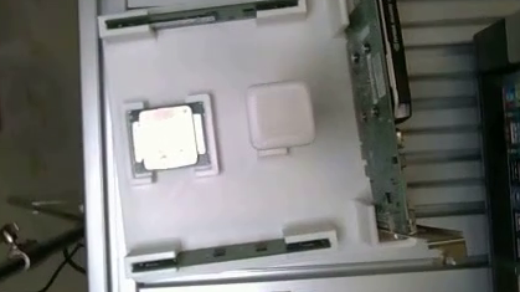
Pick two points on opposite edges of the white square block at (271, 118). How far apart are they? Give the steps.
Actual span ≈ 2.8 cm
Edge pixels: (249, 120), (313, 115)
Apparent span = sqrt((313 - 249)^2 + (120 - 115)^2) = 64 px
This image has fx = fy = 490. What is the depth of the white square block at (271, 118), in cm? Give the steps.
Distance from the camera = focal length * actual span / apparent span = 490 * 2.8 / 64 = 21.4 cm
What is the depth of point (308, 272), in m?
0.36
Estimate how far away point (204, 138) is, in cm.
34.6
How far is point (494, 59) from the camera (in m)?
0.33
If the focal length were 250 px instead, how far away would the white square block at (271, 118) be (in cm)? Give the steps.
Distance from the camera = focal length * actual span / apparent span = 250 * 2.8 / 64 = 10.9 cm
